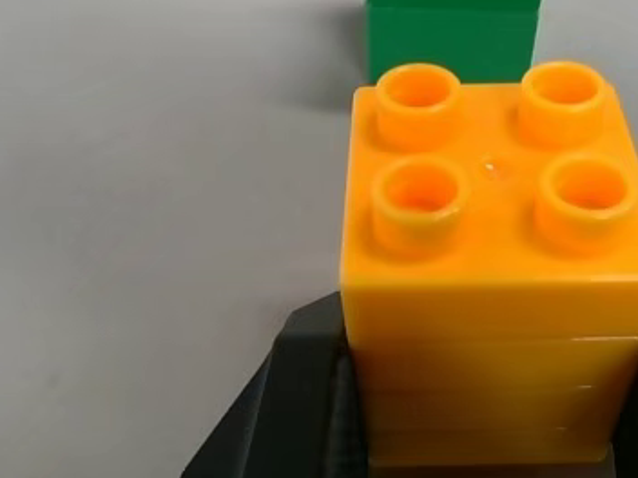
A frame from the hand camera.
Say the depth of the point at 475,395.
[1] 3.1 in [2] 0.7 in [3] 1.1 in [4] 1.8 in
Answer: 1
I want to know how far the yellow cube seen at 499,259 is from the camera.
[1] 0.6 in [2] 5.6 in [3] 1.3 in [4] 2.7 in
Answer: 4
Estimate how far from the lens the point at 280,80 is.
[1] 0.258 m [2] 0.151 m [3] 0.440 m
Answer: 2
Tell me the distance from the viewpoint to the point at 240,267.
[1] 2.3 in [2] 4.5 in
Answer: 2
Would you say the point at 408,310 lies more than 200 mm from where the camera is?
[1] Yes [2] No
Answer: 2
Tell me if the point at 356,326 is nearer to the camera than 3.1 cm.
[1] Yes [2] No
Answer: 2
